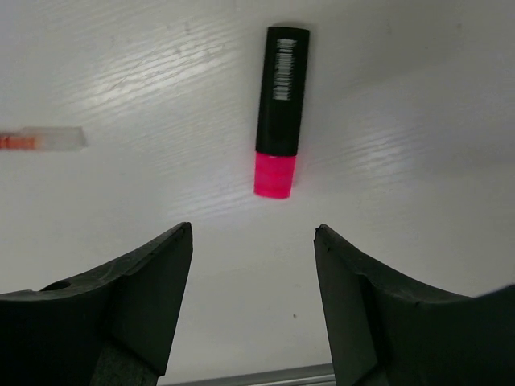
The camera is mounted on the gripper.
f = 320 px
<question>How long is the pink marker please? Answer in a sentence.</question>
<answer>The actual length of the pink marker is close to 4.1 inches.</answer>
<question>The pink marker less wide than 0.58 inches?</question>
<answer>nope</answer>
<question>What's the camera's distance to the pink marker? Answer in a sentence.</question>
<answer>From the viewpoint of this photo, the pink marker is 7.0 inches away.</answer>
